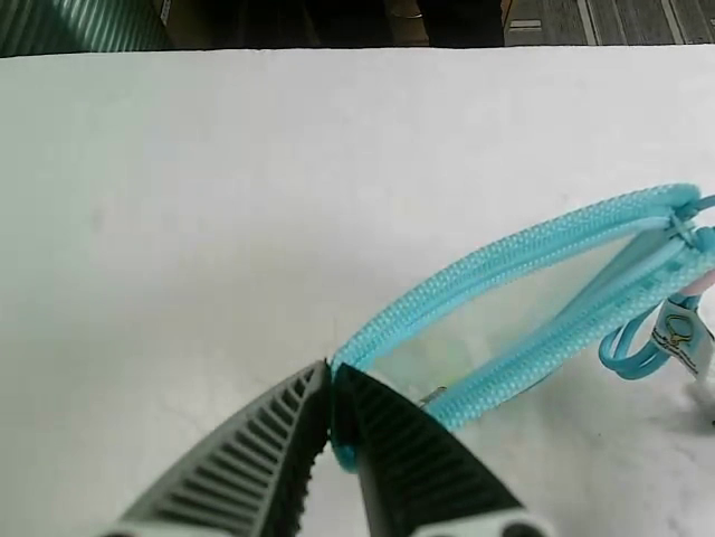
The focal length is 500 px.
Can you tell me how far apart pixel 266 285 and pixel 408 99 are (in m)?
0.18

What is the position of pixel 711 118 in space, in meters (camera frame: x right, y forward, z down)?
(0.271, 0.385, -0.117)

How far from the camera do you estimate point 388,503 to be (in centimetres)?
8.4

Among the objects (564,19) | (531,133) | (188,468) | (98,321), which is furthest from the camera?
(564,19)

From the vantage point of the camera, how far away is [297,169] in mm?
376

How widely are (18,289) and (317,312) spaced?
0.21 metres

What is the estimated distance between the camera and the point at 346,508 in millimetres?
294

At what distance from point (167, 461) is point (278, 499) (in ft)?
0.83

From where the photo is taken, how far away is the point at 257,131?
15.31 inches

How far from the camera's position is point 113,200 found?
1.213ft

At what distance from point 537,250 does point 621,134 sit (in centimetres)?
29.1

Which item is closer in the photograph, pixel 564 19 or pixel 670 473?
pixel 670 473

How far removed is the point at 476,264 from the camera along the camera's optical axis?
0.479 ft

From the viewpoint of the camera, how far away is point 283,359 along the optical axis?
0.33m

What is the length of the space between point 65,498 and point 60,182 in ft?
0.72

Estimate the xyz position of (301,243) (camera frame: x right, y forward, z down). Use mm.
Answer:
(-39, 355, -19)

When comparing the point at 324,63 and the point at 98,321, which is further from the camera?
the point at 324,63

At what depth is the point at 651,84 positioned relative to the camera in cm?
39.5

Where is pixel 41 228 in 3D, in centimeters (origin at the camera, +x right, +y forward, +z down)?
(-22.6, 36.3, -3.0)

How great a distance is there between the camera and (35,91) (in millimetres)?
407

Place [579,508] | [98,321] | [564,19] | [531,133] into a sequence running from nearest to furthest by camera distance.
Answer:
[579,508] < [98,321] < [531,133] < [564,19]

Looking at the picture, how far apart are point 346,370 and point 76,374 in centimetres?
26.6

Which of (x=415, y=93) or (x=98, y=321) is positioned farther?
(x=415, y=93)
